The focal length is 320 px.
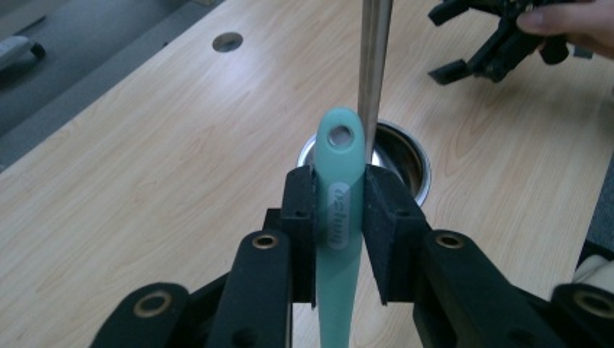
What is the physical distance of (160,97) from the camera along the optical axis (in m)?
0.447

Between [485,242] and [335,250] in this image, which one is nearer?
[335,250]

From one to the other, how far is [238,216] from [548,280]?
0.302 m

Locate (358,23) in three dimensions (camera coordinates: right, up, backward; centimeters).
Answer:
(7.9, 23.2, -48.4)

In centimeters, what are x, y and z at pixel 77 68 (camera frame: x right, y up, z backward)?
(-109.5, 50.2, -148.6)

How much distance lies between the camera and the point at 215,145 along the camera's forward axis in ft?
1.291

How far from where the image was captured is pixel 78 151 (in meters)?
0.411

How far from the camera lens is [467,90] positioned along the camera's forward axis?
0.398 m

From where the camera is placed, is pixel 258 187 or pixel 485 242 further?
pixel 258 187

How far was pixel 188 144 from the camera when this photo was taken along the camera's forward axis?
1.311 feet

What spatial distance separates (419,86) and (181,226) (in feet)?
1.108

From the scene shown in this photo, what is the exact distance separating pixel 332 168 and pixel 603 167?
379mm

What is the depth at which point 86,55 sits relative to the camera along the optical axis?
1.531 metres

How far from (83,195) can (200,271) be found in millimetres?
188

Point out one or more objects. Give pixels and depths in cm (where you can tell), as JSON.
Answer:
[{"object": "pole", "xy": [375, 65]}, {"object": "mint-green utensil handle", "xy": [341, 210], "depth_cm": 10.8}]

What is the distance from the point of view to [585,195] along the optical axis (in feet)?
1.034

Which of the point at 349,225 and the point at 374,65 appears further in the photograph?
the point at 374,65

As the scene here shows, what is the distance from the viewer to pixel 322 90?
0.421m
